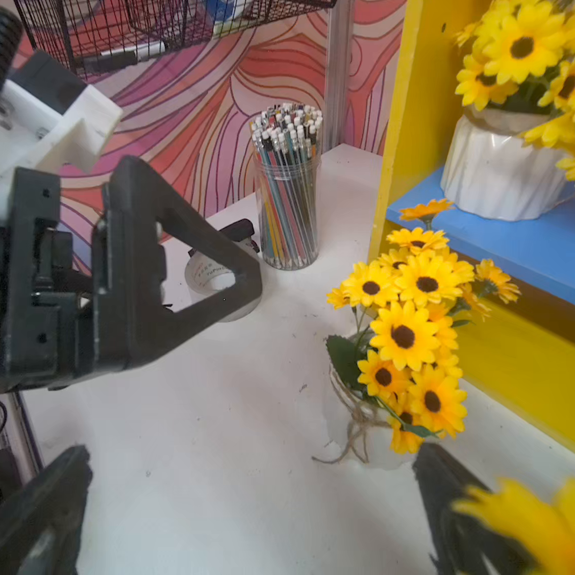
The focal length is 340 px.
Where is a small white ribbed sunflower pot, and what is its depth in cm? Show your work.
Position in the image: (501, 178)
Endpoints: (498, 219), (511, 112)
Apparent span = sqrt((511 - 498)^2 + (219 - 112)^2) = 108 px
Real span ≈ 8.2 cm
Distance from the camera = focal length * real span / apparent span = 340 * 8.2 / 108 = 25.8 cm
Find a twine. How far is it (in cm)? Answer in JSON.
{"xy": [365, 420], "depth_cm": 25.8}
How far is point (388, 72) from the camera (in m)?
0.650
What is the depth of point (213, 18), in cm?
36.3
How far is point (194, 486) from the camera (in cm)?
30.4
